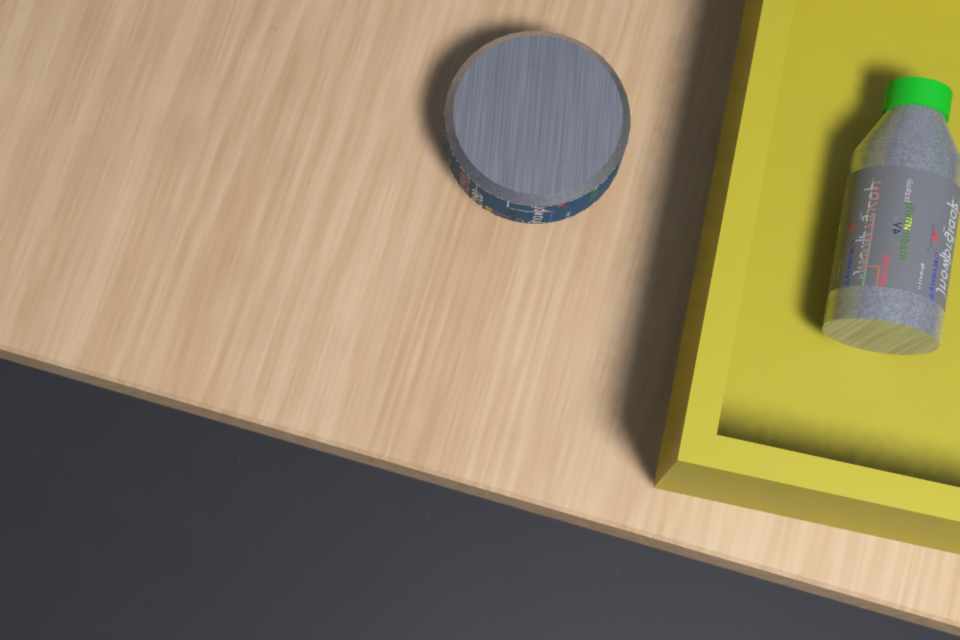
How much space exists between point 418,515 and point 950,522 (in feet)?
2.699

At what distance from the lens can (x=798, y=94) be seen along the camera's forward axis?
0.790 metres

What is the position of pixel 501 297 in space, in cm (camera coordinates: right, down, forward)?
(1.0, -1.0, 76.4)

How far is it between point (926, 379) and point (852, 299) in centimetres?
6.7

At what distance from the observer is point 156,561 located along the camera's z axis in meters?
1.438

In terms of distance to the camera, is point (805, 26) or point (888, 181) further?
point (805, 26)

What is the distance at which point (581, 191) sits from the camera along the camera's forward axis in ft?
2.438

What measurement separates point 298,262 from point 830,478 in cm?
26.1

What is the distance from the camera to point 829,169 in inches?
30.74

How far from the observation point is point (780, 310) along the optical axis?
2.503 ft

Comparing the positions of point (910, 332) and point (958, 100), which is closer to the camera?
point (910, 332)

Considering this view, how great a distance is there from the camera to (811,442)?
29.45 inches

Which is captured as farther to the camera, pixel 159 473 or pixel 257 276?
pixel 159 473

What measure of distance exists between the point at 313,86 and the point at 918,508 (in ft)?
1.110

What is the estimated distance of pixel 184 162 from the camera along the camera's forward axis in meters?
0.775

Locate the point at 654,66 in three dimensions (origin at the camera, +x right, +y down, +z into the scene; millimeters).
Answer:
(84, -122, 794)

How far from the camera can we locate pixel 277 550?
1443mm
